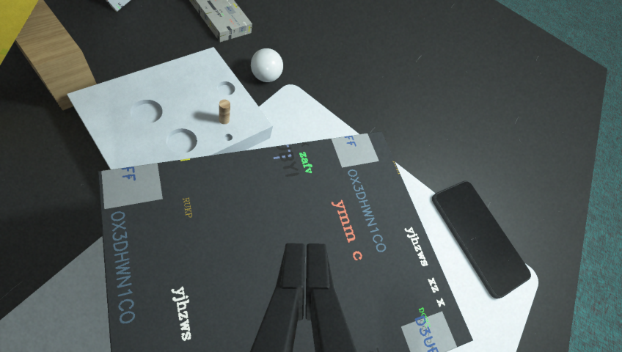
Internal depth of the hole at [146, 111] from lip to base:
7 mm
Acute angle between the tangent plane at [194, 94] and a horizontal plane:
0°
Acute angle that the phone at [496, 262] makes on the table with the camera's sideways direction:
64°
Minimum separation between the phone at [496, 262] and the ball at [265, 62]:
257 mm
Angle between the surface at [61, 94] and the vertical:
0°
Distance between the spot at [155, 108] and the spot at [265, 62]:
145 mm
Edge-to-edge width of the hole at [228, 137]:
9 mm
